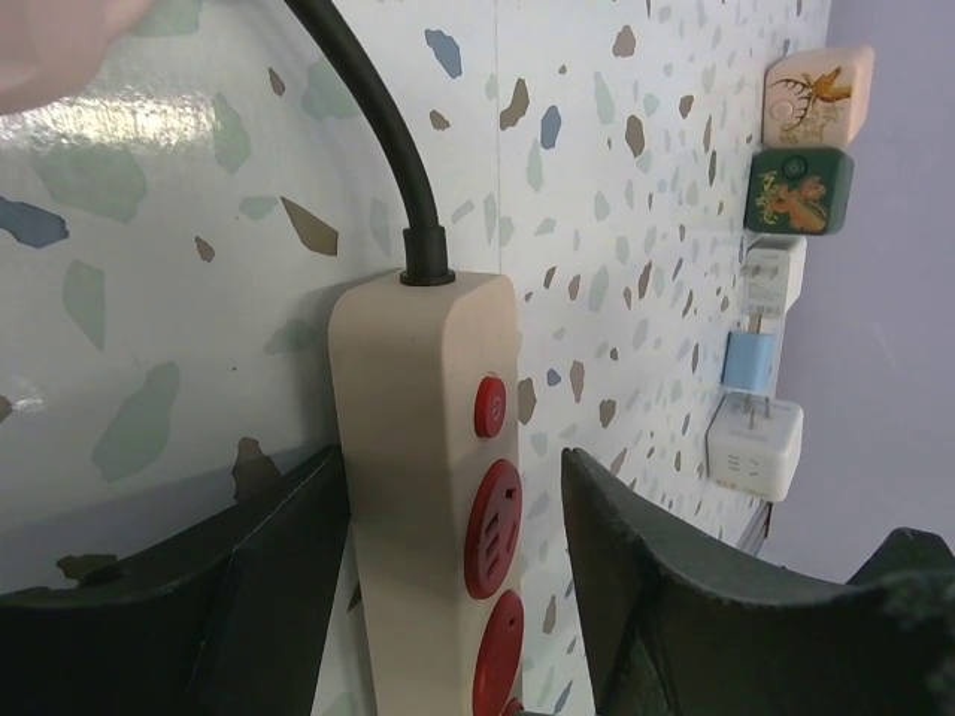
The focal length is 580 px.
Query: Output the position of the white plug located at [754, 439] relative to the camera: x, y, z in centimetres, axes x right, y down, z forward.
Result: (19.3, 5.5, 41.9)
